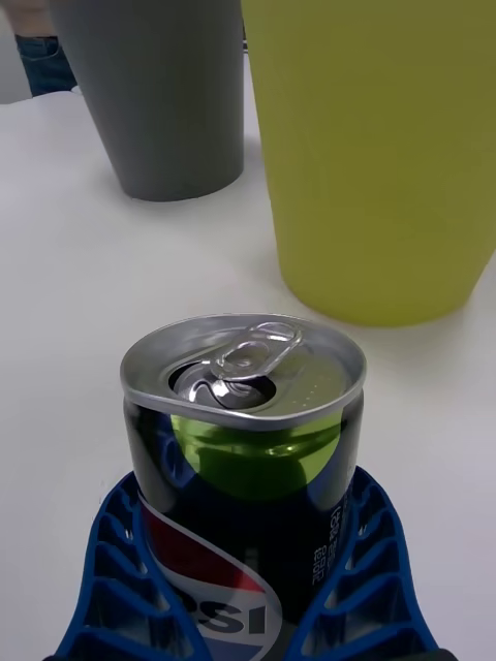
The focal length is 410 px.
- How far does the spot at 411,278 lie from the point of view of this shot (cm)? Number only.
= 24.8
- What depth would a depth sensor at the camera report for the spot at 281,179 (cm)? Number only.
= 24.7
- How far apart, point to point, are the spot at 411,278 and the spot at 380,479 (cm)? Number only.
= 12.1
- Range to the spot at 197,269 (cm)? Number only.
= 35.4
